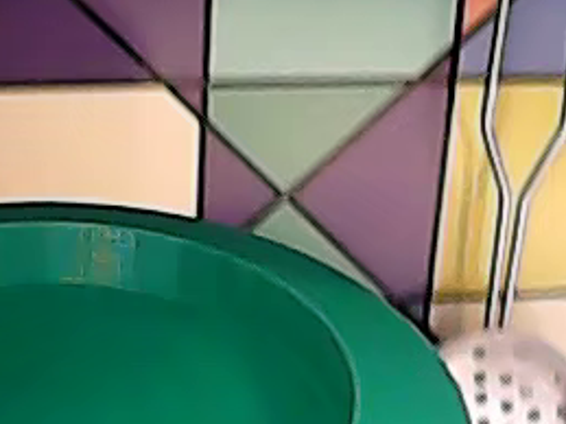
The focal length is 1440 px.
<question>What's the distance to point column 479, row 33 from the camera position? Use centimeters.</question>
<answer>I'd say 35.7cm.</answer>
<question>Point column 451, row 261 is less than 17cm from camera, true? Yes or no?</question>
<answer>no</answer>
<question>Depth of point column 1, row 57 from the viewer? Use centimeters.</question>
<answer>Maybe 33.6cm.</answer>
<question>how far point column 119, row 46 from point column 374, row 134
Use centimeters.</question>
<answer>About 6.8cm.</answer>
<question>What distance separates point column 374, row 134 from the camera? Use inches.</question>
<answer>Approximately 14.2in.</answer>
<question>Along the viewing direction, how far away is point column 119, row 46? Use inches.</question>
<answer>13.4in.</answer>
